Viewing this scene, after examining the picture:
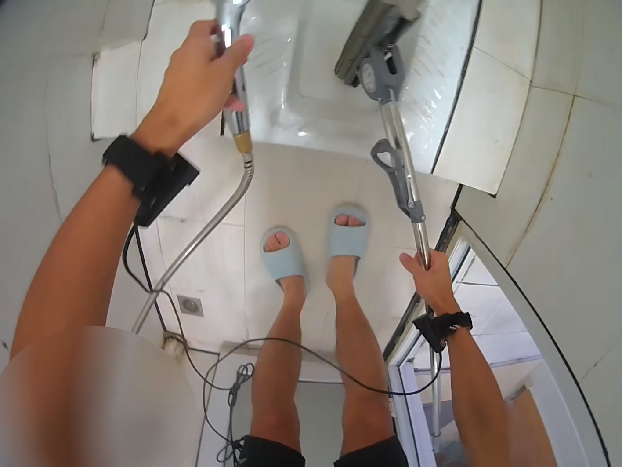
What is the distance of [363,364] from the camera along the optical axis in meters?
0.491

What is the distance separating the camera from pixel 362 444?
1.176ft

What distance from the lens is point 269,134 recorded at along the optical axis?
486 mm

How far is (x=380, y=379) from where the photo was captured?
453 mm

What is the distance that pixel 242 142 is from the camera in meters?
0.300

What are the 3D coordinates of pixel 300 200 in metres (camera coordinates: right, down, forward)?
(-0.029, -0.086, 0.704)

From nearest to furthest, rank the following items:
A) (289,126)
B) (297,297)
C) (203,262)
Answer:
(289,126), (297,297), (203,262)

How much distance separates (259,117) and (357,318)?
0.489 meters

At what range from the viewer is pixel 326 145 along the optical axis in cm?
50.2

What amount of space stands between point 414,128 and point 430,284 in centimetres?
31.1

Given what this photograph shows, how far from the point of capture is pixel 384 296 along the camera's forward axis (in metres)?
0.845

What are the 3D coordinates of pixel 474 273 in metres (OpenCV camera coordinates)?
(0.556, 0.132, 0.795)

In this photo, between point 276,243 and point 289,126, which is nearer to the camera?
point 289,126

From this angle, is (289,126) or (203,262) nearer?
(289,126)

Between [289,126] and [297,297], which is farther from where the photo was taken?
[297,297]

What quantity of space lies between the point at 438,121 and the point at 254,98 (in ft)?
1.169

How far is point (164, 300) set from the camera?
35.19 inches

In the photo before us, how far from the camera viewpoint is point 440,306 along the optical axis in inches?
14.92

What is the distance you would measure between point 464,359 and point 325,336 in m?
0.683

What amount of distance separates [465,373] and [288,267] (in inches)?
23.01

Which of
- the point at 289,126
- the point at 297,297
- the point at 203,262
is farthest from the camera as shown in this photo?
the point at 203,262

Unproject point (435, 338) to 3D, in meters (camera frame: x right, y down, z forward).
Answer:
(0.209, 0.177, 0.396)

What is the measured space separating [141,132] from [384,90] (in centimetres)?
33.0
